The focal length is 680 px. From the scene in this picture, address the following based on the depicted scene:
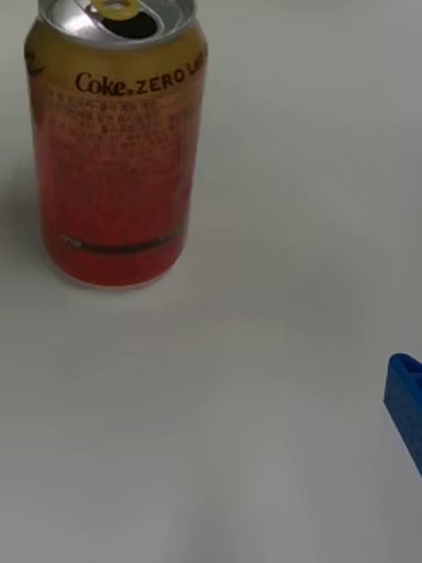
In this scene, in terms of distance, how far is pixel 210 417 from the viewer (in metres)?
0.274

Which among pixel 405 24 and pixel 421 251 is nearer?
pixel 421 251

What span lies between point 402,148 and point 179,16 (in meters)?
0.206

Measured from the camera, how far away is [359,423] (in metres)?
0.281

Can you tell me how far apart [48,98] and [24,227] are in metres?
0.112

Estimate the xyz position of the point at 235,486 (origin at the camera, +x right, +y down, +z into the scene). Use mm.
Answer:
(8, 73, 260)

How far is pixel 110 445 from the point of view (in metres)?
0.262

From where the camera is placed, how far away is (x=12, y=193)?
1.097ft

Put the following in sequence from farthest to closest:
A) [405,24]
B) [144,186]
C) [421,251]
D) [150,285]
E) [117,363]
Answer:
[405,24], [421,251], [150,285], [117,363], [144,186]

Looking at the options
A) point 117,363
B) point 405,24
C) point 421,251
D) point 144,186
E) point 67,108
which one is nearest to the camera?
point 67,108

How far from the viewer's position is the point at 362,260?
333 mm

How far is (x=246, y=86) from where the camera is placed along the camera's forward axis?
1.343 feet

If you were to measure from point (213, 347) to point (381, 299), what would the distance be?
0.083 meters

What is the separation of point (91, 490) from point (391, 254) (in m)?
0.179

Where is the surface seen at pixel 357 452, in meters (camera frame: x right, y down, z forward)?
(0.055, 0.064, 0.274)

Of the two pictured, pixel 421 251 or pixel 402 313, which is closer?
pixel 402 313

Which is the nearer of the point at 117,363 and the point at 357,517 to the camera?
the point at 357,517

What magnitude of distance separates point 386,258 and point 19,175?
0.621 feet

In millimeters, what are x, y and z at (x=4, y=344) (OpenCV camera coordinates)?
(-87, 26, 282)

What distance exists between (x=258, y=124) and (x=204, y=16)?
12.3 cm

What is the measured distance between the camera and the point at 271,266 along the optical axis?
0.324 metres

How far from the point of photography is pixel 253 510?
0.838 feet

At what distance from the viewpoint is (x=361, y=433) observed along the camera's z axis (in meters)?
0.279
